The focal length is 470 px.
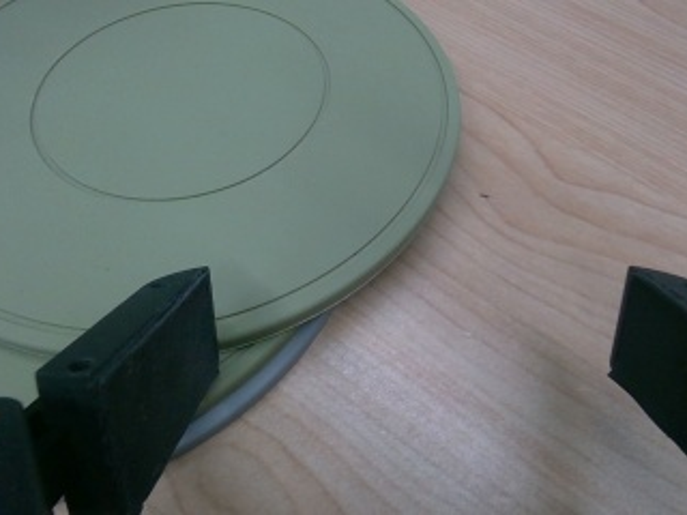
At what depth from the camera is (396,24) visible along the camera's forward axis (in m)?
0.15

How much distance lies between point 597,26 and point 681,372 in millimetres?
157

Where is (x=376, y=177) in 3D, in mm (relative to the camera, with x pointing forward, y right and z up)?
(108, 8, 19)

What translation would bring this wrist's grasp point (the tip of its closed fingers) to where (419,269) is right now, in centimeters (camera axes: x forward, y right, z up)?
(1.3, 0.4, 0.3)

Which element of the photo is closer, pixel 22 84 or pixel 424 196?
pixel 424 196

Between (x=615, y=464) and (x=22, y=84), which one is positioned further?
(x=22, y=84)

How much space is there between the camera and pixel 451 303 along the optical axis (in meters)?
0.12

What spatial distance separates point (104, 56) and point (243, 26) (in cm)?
4.1

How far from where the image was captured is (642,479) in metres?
0.10

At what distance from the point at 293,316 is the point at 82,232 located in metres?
0.05

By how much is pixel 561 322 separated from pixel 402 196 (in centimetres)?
5.3

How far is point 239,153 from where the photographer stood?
0.375 feet

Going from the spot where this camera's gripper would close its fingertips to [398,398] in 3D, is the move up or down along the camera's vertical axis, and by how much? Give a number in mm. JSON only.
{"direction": "down", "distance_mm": 26}

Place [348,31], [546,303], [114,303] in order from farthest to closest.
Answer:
1. [348,31]
2. [546,303]
3. [114,303]

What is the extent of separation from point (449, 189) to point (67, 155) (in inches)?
3.92

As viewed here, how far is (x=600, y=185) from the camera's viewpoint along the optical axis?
136mm

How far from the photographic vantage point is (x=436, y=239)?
128 mm

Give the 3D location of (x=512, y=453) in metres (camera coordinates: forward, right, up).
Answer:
(0.101, 0.037, -0.044)

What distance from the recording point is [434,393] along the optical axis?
10.8 centimetres

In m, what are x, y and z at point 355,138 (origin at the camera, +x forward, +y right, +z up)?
(0.116, 0.003, 0.030)

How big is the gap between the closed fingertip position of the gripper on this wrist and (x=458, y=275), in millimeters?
18

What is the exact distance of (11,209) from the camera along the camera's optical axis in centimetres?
10.6

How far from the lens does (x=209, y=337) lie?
85 mm

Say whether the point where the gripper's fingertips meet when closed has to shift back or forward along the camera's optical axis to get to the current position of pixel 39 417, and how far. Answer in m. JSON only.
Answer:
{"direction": "back", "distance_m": 0.052}

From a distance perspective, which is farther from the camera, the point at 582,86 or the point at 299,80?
the point at 582,86

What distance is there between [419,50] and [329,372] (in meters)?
0.10

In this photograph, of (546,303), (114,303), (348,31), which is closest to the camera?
(114,303)
